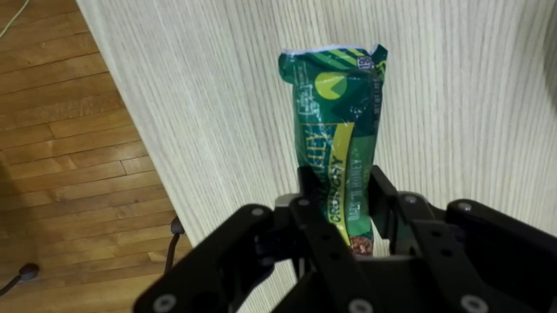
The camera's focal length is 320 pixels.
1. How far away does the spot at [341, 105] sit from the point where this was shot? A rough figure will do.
14 cm.
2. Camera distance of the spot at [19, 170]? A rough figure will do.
112 cm.
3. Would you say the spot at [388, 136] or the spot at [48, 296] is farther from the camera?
The spot at [48, 296].
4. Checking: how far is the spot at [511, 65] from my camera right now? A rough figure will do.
24 cm.
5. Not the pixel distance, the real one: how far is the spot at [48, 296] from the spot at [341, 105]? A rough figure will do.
176 cm.
